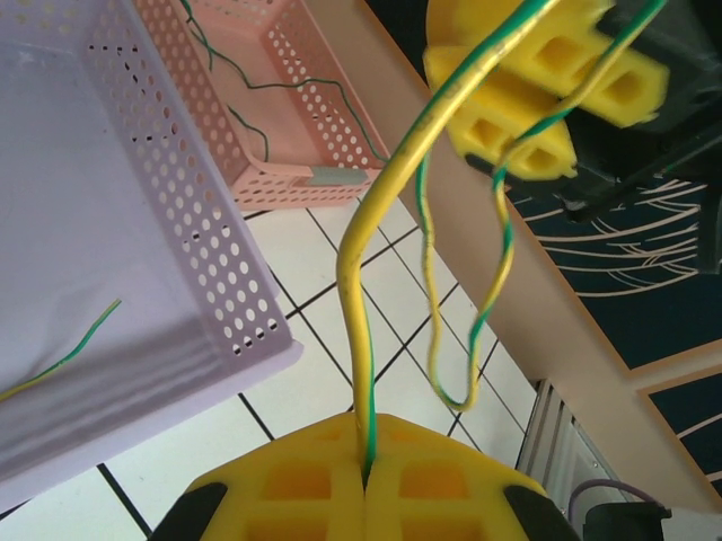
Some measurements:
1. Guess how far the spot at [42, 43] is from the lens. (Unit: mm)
It's roughly 353 millimeters from the lens.
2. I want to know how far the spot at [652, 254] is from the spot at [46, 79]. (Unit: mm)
Straight line: 674 millimeters.
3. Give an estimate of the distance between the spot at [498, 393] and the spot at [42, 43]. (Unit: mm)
Roughly 595 millimeters.
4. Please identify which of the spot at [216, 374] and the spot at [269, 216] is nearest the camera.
That's the spot at [216, 374].
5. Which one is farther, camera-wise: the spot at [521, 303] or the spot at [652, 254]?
I'd go with the spot at [521, 303].
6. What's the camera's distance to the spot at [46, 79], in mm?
Estimated at 347 millimeters.
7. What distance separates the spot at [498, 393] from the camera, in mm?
Looks like 577 millimeters.
